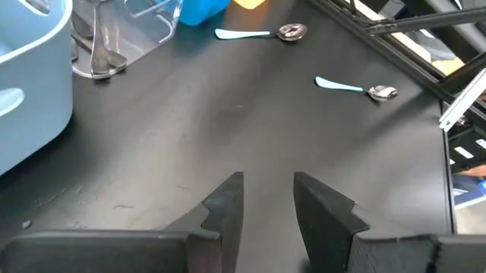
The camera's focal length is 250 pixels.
The silver spoon located at (292, 31) within 60 centimeters of the fingers' ends? Reply YES or NO.

YES

